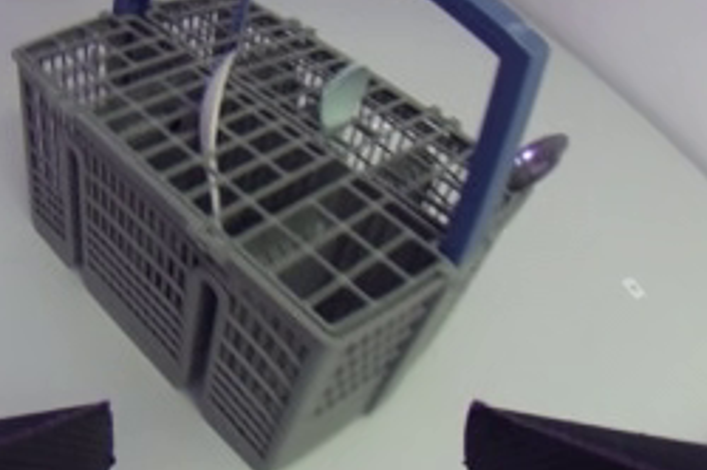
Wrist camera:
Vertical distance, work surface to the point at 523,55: 21 centimetres.
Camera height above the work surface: 28 centimetres.
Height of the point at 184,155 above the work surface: 12 centimetres.
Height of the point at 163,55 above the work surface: 12 centimetres.
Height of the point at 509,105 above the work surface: 19 centimetres.
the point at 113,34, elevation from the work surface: 12 centimetres.
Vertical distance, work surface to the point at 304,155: 12 centimetres.
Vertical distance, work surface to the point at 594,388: 0 centimetres.
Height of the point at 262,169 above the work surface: 12 centimetres.
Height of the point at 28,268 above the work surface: 0 centimetres.
